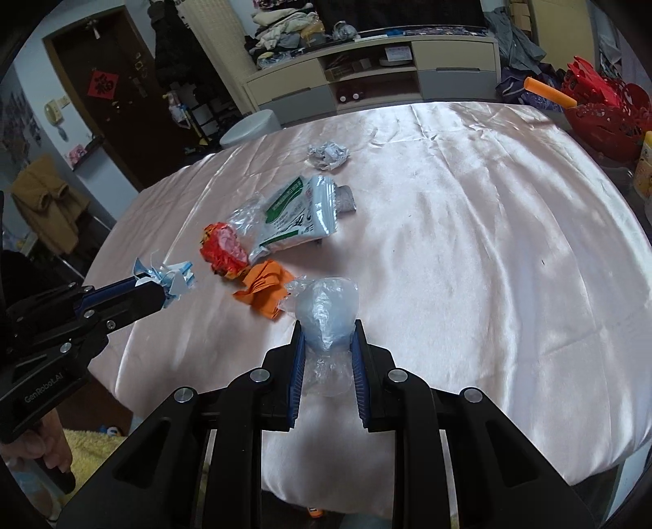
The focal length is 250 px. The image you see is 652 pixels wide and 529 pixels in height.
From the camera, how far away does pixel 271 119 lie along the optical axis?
1.131 m

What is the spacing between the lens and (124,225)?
501 millimetres

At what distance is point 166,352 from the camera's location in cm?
21.0

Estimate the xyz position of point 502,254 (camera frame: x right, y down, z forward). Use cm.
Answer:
(13.6, -1.1, 15.8)

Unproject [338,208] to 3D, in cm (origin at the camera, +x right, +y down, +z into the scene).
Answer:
(1.3, -5.7, 23.6)

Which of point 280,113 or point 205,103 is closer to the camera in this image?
point 280,113

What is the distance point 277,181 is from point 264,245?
0.478 feet

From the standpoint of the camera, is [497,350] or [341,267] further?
[341,267]

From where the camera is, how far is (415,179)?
0.237m

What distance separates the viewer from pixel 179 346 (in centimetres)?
20.9

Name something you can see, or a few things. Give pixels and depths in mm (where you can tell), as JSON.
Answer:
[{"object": "orange scrap", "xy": [265, 289], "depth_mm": 192}, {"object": "clear plastic bag", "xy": [328, 309]}]

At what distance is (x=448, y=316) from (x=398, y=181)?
154 mm

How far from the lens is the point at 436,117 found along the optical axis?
0.306m

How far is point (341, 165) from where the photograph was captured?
29.4 centimetres

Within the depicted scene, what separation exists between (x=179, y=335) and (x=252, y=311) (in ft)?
0.298

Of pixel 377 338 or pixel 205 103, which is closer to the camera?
pixel 377 338

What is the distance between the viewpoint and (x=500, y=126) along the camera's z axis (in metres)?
0.253

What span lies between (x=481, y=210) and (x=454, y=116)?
218 millimetres
